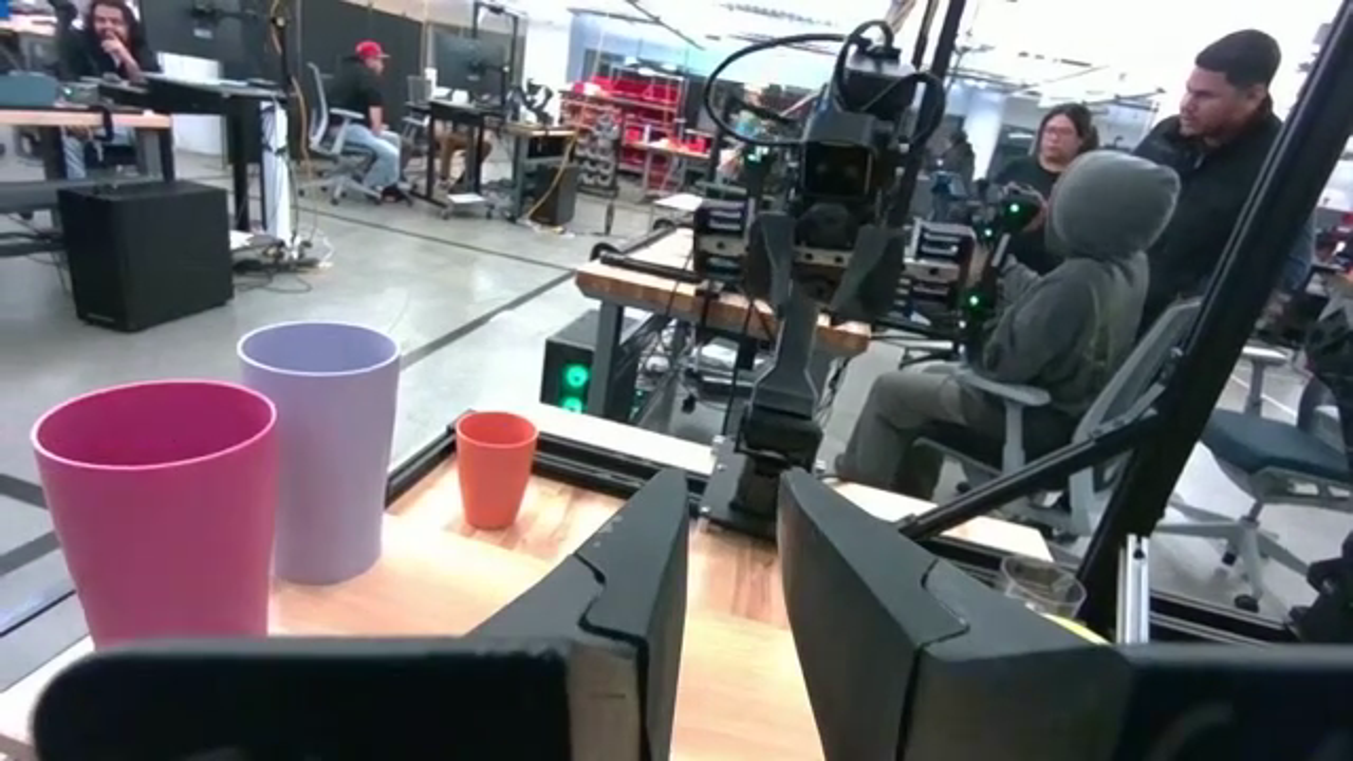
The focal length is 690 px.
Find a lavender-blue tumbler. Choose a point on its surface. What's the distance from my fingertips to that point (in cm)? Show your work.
Where the fingertips would meet: at (744, 506), depth ≈ 11.0 cm
Lavender-blue tumbler: at (299, 351), depth ≈ 37.2 cm
Forward = object depth − fingertip depth = 37.2 − 11.0 = 26.2 cm
Right of the fingertips ≈ -21.9 cm
Down from the fingertips ≈ -3.8 cm
Total distance = √(forward² + right² + down²) = √(26.2² + (-21.9)² + (-3.8)²) = 34.4 cm
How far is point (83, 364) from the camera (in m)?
2.632
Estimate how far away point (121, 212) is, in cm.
279.4
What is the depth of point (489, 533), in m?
0.690
